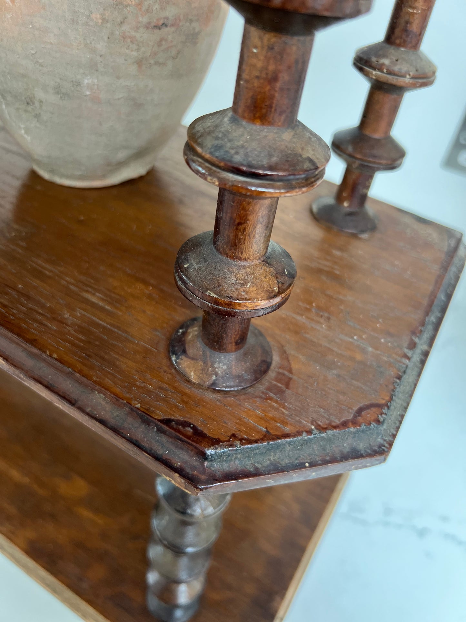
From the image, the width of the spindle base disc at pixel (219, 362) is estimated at 45 mm.
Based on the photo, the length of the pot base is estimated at 65 mm.
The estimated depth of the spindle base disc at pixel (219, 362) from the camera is 349 mm.
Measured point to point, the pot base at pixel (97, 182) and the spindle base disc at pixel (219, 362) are 157 mm apart.
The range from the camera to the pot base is 451 mm.
